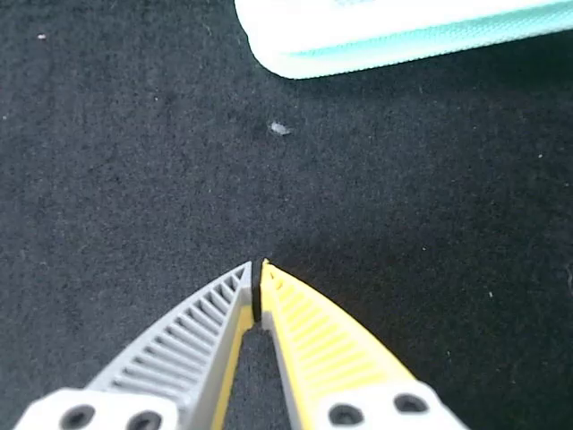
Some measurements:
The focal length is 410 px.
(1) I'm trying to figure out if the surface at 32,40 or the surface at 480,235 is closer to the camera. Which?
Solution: surface at 480,235
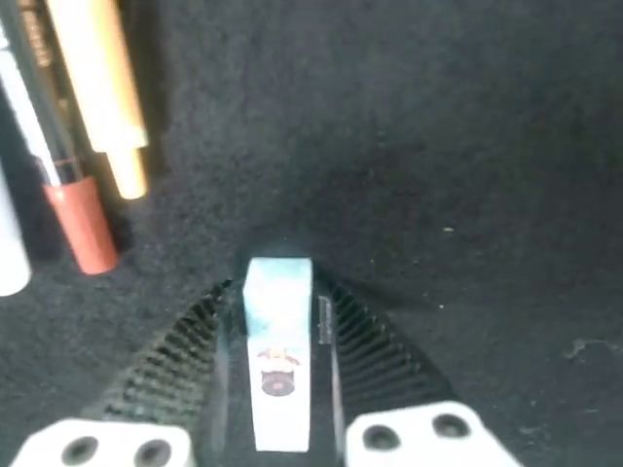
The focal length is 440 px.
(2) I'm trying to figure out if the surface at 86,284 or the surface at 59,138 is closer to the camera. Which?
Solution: surface at 59,138
